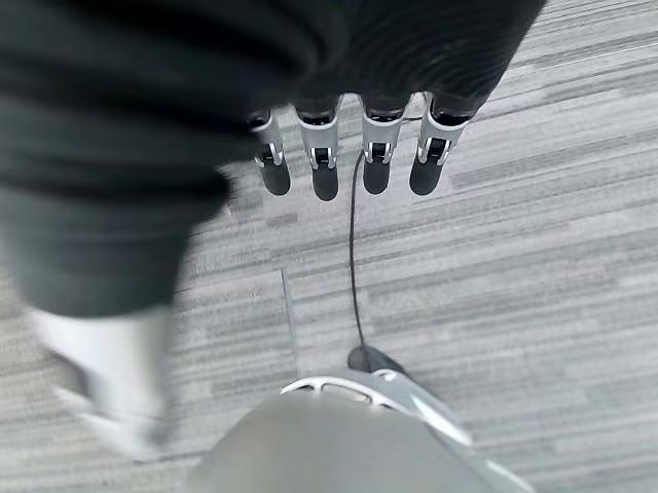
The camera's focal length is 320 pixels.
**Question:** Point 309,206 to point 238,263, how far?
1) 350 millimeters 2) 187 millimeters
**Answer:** 2

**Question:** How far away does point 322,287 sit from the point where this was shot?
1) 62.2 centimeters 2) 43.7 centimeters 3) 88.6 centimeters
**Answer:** 1

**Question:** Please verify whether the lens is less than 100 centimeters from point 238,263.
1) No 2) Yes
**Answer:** 2

